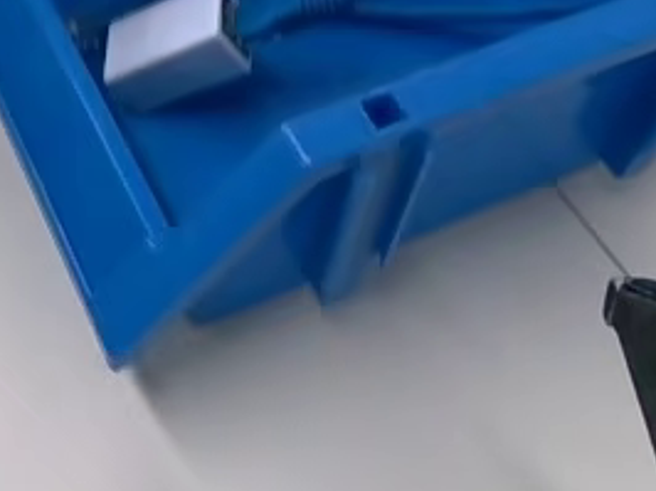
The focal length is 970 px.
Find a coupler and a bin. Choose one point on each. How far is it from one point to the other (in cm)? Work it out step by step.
Coupler: at (166, 45), depth ~ 23.9 cm
Bin: at (228, 228), depth ~ 17.8 cm
Difference in the image plane ~ 4.7 cm
Depth difference = 23.9 - 17.8 = 6.1 cm
Straight-line distance = sqrt(difference in the image plane**2 + depth difference**2) = sqrt(4.7**2 + 6.1**2) = 7.7 cm
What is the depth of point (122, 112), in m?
0.256
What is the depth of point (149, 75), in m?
0.243
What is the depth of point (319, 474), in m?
0.216
